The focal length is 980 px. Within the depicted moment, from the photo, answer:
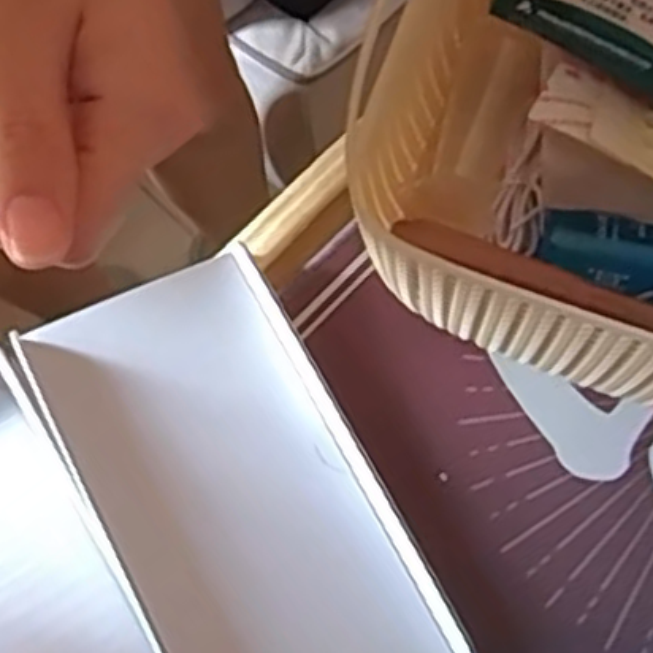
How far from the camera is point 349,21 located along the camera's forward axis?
2.841ft

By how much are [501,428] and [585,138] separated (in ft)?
0.356

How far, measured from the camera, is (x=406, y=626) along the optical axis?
1.105 feet

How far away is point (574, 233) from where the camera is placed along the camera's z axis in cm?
34.6

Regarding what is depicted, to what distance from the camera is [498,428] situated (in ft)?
1.185

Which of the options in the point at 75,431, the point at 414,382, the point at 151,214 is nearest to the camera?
the point at 75,431

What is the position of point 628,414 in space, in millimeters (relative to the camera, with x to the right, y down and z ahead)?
(111, 32, 359)

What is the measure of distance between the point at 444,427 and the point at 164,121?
7.04 inches

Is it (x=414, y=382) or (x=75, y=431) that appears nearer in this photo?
(x=75, y=431)

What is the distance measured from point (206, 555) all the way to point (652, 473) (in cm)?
16.1

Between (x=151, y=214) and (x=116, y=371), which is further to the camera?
(x=151, y=214)

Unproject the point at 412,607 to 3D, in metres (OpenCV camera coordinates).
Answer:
(0.030, 0.097, 0.340)

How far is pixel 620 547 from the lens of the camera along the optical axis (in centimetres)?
34.8

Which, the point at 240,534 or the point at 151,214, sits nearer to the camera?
the point at 240,534

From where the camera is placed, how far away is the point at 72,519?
349mm

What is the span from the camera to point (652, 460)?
0.354m

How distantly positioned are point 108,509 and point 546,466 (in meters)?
0.156

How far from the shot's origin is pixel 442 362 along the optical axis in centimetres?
36.9

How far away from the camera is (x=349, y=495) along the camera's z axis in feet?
1.156

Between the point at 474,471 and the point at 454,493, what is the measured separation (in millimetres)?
11

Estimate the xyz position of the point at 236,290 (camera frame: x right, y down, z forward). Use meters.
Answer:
(-0.034, -0.014, 0.375)

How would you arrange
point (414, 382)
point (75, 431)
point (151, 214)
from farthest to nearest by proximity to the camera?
1. point (151, 214)
2. point (414, 382)
3. point (75, 431)
